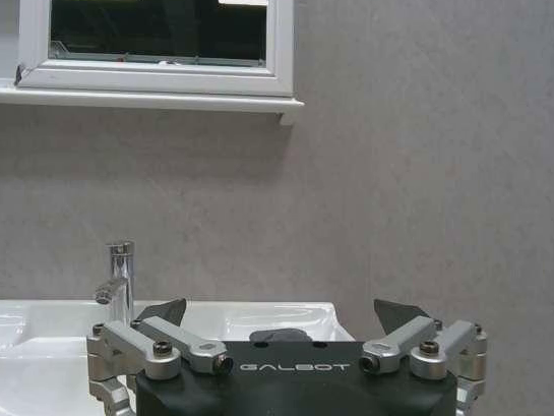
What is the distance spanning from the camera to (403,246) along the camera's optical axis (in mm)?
824

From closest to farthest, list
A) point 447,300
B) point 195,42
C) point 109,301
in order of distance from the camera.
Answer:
point 109,301 → point 195,42 → point 447,300

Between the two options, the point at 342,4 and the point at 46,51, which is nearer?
the point at 46,51

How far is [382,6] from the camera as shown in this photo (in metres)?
0.840

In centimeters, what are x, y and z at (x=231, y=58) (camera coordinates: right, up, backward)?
(-8.5, 27.6, -73.0)

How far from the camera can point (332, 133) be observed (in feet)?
2.685

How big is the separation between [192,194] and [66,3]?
406 mm

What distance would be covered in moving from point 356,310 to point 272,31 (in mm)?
561

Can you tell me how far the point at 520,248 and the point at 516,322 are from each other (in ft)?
0.513

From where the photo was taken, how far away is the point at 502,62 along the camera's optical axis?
862mm

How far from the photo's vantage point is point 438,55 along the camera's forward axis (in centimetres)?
84.8

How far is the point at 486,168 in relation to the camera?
0.848 meters

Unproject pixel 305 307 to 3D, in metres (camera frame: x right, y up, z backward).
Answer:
(0.055, -0.198, -0.782)

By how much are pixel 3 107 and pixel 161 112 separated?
30.7cm

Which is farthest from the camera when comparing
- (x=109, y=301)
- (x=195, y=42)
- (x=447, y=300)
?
(x=447, y=300)

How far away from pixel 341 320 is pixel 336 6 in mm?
649

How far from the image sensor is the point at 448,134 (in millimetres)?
843

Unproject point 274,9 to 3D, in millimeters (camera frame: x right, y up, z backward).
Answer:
(-4, 352, -706)

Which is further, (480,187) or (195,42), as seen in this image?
(480,187)

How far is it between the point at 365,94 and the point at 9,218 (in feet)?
2.473

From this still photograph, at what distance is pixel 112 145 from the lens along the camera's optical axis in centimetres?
77.2

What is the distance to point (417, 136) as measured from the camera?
0.836 meters
